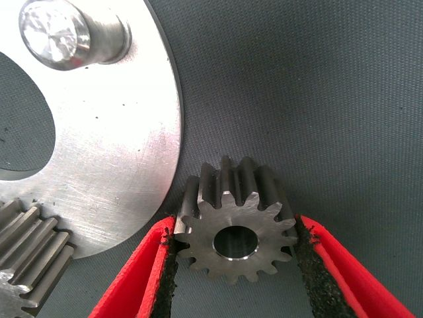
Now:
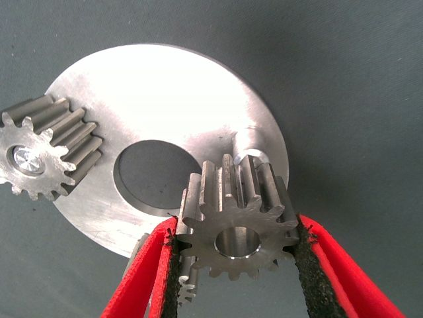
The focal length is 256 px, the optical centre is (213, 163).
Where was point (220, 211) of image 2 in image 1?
moved
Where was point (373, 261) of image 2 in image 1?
hidden
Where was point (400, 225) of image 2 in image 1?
[364, 196]
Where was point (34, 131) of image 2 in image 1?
out of view
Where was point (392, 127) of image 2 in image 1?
[341, 20]
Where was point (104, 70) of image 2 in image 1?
out of view
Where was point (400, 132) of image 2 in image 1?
[355, 30]
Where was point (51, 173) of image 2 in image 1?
out of view
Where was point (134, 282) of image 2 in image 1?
on the gripper
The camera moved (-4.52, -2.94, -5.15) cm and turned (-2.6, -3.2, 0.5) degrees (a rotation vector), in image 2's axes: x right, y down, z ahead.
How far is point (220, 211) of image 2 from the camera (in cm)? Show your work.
Same point in image 1: it moved, so can't triangulate
Depth by eye ~ 7.8 cm
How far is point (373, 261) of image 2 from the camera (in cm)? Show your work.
Same point in image 1: hidden, so can't triangulate
Depth by eye ~ 17.0 cm
